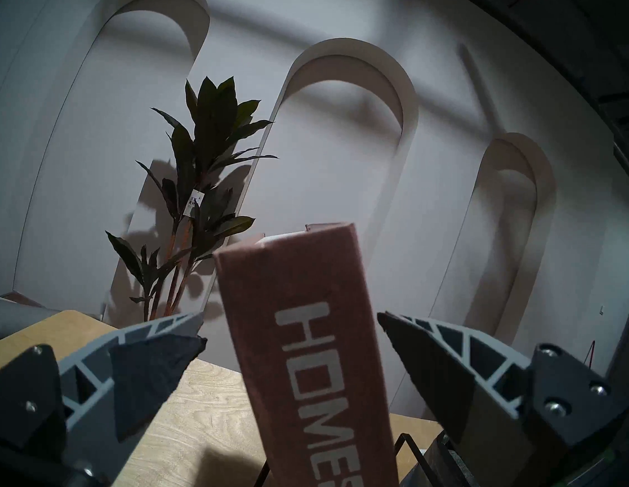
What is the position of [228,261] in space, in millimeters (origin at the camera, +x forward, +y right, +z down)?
(70, -23, 5)

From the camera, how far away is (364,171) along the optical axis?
1.695m

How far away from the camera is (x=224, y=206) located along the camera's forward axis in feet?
4.403

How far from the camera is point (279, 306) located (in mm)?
73

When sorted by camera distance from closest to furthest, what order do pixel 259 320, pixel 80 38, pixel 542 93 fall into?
pixel 259 320 < pixel 80 38 < pixel 542 93

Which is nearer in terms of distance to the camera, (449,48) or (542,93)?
(449,48)

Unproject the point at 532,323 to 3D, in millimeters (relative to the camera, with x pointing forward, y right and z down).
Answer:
(1818, 1612, 592)

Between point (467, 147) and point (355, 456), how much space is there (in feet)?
6.269

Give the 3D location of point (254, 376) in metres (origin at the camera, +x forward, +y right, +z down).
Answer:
(0.073, -0.017, 0.037)

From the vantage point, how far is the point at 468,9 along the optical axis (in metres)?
1.551

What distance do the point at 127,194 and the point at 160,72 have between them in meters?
0.754

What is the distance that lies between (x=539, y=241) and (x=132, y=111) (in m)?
2.866

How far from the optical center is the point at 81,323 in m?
0.392

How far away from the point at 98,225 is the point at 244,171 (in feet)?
3.105

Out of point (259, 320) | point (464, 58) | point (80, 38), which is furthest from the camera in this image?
point (464, 58)

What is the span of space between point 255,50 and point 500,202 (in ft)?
6.301

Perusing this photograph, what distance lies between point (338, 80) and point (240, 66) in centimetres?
62.2

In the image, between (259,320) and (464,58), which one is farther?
(464,58)

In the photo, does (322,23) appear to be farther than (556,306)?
No

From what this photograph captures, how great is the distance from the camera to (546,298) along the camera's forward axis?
1828 mm

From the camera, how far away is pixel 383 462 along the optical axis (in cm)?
8.1

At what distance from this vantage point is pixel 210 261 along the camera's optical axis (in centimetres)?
139.9

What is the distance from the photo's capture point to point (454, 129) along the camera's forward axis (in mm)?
1582
